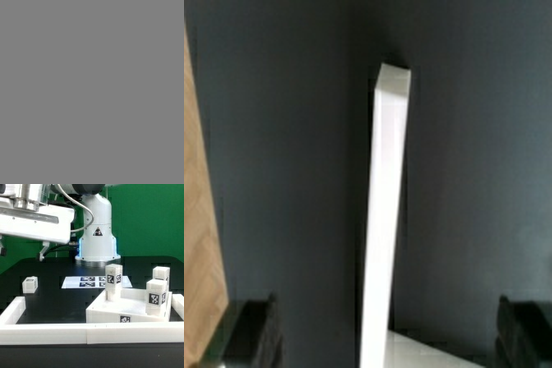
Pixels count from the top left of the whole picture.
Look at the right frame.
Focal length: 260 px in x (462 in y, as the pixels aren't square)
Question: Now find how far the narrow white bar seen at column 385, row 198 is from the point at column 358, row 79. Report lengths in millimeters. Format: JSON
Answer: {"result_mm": 54}

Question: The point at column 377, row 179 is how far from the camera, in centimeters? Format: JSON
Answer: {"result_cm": 17.5}

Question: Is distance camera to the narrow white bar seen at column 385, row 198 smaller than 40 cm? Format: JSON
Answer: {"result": true}

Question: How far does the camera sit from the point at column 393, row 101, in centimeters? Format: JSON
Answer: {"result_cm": 15.8}

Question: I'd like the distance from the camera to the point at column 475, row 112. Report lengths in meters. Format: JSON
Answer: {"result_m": 0.182}

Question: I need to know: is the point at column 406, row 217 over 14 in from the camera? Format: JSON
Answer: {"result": false}

